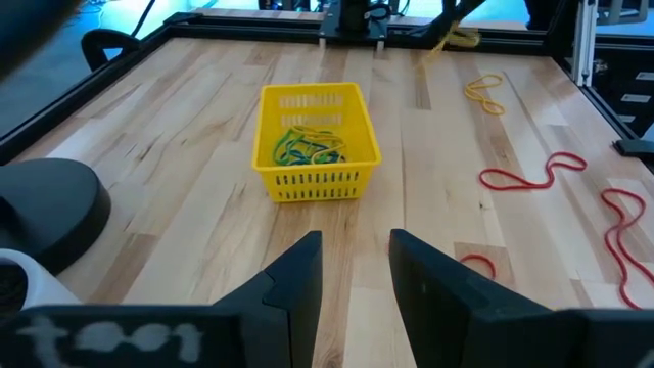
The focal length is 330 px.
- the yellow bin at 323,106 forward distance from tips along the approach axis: 0.318 m
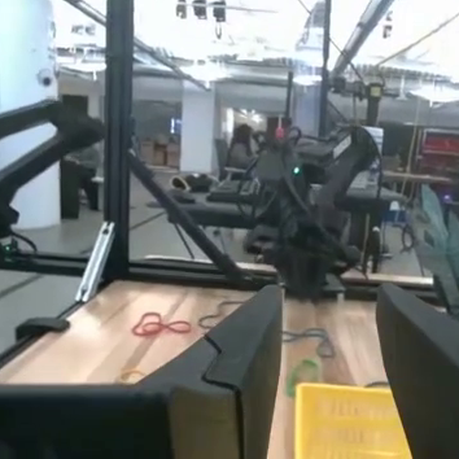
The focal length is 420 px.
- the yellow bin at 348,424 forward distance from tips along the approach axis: 0.188 m
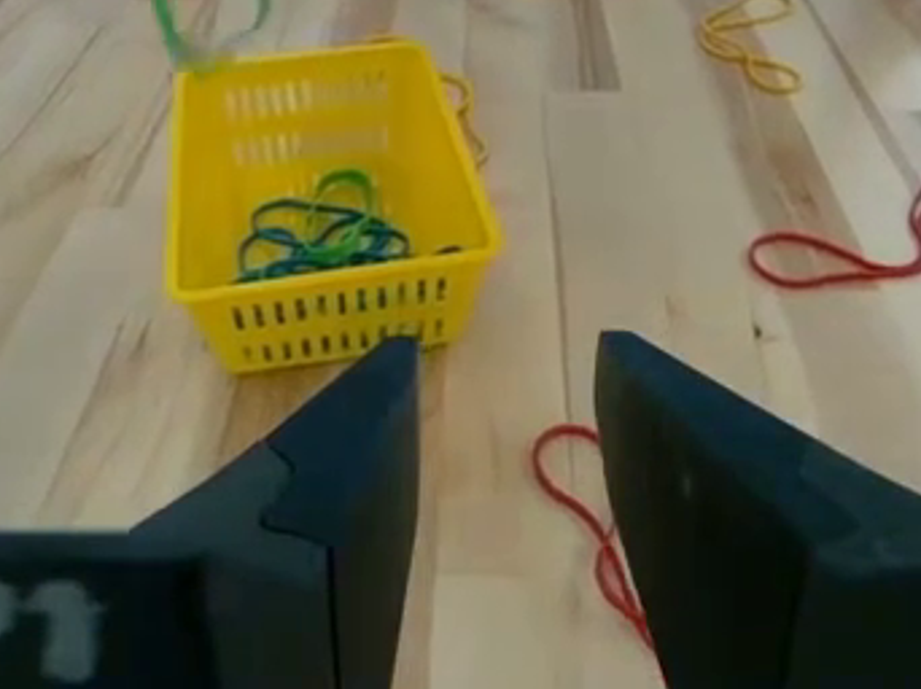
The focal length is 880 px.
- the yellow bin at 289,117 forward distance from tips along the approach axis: 0.309 m
